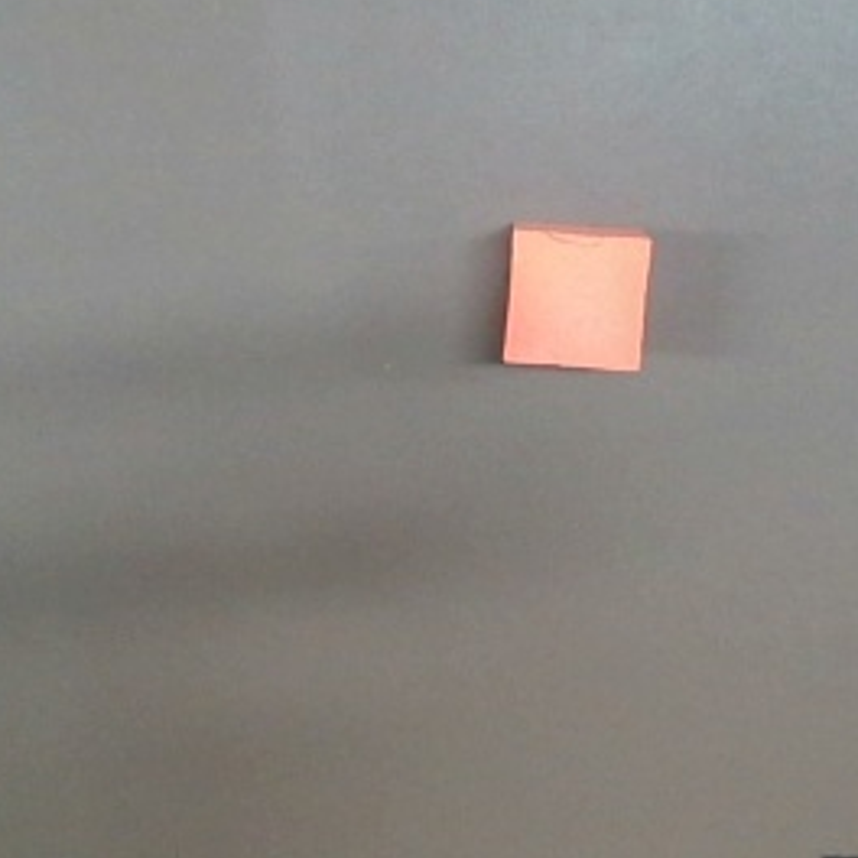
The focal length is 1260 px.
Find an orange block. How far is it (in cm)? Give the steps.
Pixel: (580, 277)
Edges: (573, 365), (583, 228)
Apparent span = √((583 - 573)² + (365 - 228)²) = 137 px
True span ≈ 6.2 cm
Depth = focal length · true span / apparent span = 1260 · 6.2 / 137 = 57.0 cm
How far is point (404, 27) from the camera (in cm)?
59.6
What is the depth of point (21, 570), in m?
0.66
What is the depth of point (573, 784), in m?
0.68
